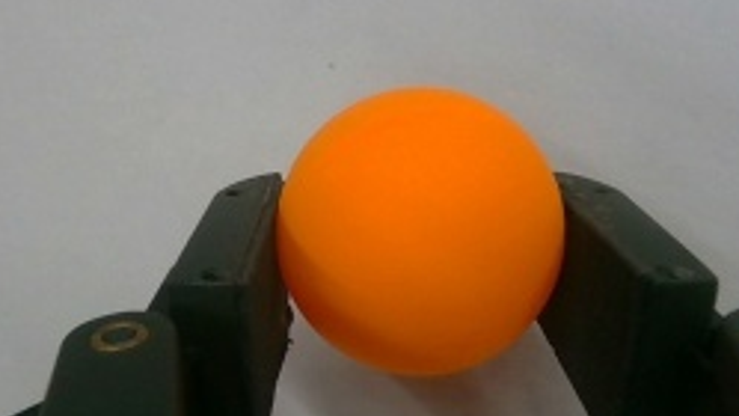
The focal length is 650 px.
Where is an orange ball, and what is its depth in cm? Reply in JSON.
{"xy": [422, 212], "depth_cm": 8.0}
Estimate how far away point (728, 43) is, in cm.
13.7
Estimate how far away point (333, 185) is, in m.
0.084
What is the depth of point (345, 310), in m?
0.084
